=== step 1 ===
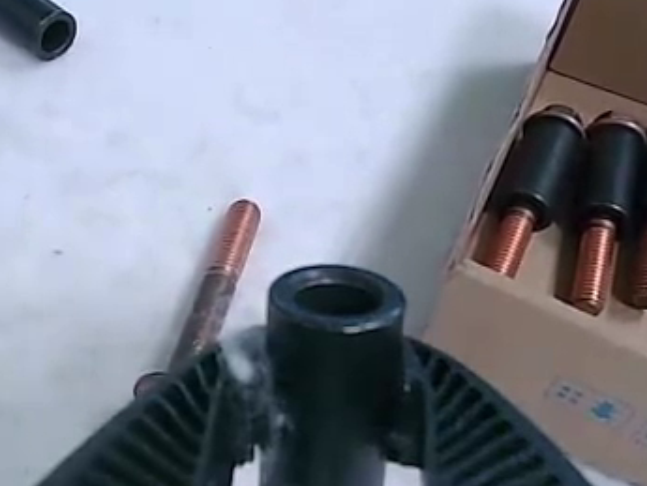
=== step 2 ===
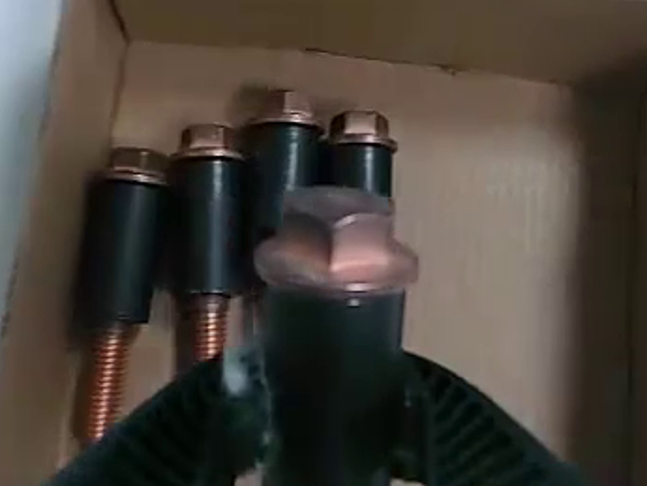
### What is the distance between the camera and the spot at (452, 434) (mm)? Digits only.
109

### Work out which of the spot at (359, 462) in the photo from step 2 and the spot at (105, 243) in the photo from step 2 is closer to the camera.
spot at (359, 462) in the photo from step 2

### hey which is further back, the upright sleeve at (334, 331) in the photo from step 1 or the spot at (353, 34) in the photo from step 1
spot at (353, 34) in the photo from step 1

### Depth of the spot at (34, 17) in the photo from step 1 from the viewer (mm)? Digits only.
260

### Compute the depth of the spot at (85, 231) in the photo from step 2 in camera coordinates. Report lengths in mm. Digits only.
200

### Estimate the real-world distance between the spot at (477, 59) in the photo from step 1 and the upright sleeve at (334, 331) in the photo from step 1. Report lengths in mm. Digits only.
194

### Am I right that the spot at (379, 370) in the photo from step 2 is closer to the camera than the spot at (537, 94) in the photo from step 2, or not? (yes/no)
yes

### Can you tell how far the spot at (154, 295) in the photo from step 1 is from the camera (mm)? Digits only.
225

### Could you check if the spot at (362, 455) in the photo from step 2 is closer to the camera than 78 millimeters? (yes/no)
no

